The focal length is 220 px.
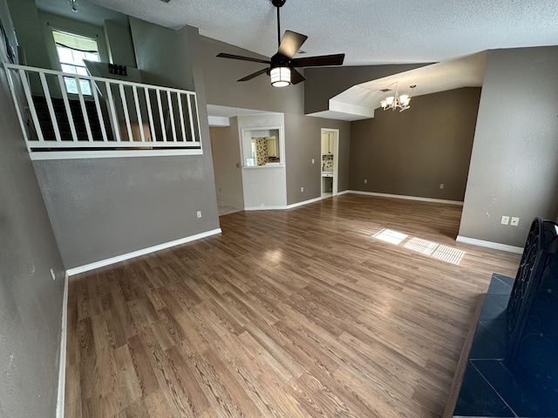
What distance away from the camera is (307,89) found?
5.23 m

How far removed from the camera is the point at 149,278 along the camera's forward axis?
8.48 feet

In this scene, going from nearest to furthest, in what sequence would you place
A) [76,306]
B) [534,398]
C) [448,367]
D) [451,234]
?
[534,398] → [448,367] → [76,306] → [451,234]

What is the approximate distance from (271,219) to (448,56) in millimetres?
3933

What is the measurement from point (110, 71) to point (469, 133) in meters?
8.18

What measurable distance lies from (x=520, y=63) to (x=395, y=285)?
313 centimetres

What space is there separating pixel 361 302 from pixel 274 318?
85 cm

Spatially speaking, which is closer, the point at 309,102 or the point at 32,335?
the point at 32,335

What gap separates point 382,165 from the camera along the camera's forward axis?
6688 millimetres

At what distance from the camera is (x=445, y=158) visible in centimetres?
567

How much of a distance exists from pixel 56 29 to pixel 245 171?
17.1 ft

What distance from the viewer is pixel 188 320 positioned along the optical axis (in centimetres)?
190

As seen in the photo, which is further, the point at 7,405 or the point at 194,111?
the point at 194,111

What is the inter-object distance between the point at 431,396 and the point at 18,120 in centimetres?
405

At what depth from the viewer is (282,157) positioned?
208 inches

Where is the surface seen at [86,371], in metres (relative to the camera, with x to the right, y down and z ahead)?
(-1.30, 1.10, 1.46)

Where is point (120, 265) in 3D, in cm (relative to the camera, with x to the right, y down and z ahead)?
(-213, 76, 291)

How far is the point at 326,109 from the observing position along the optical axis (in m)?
4.95

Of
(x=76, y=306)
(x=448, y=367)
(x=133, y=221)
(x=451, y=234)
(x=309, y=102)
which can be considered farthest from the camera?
(x=309, y=102)

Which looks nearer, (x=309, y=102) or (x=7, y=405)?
(x=7, y=405)

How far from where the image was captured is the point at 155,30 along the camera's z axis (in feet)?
12.6

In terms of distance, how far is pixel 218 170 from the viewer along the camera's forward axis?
19.8 ft

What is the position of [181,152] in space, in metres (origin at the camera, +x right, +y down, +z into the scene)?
(-1.51, -0.87, 3.35)
